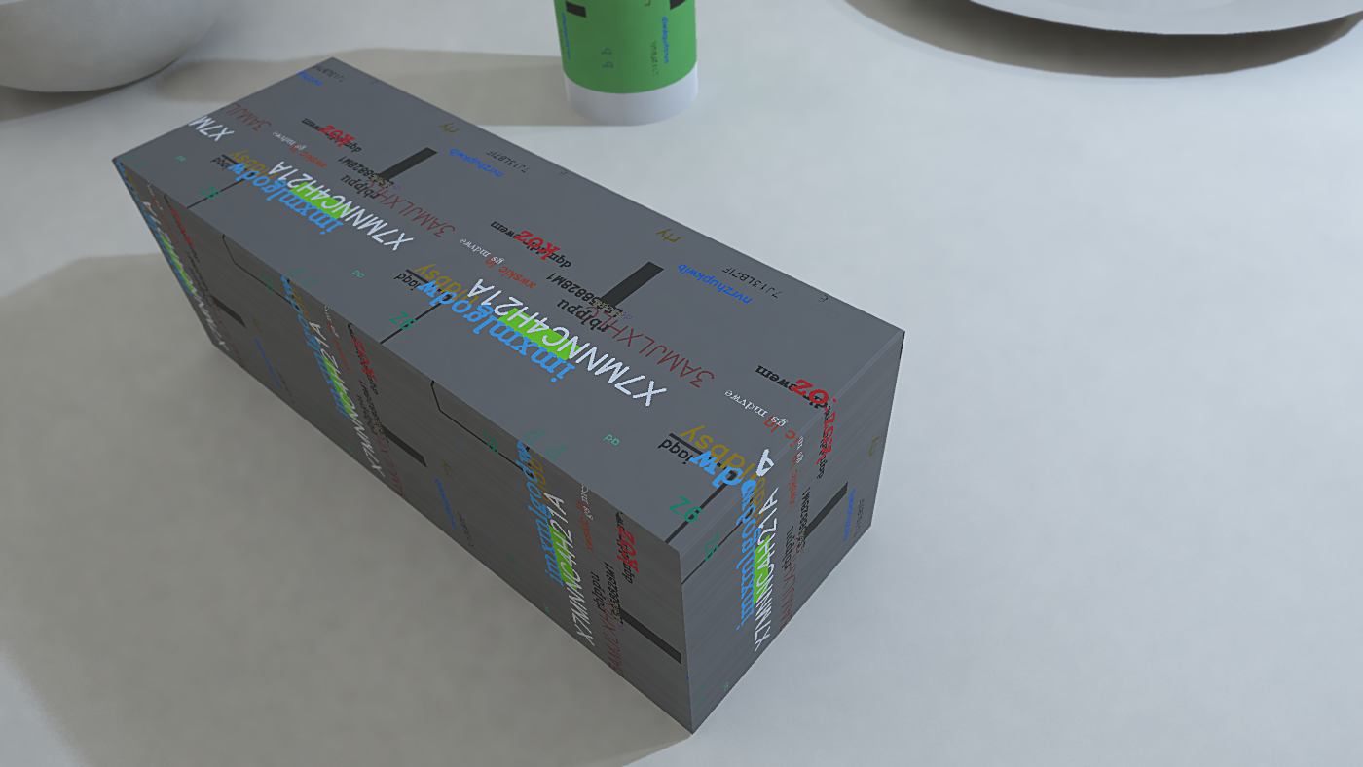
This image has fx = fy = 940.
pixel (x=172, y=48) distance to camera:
0.427 m
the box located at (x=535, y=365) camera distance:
0.195 m
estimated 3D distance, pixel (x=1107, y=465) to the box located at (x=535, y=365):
0.165 m
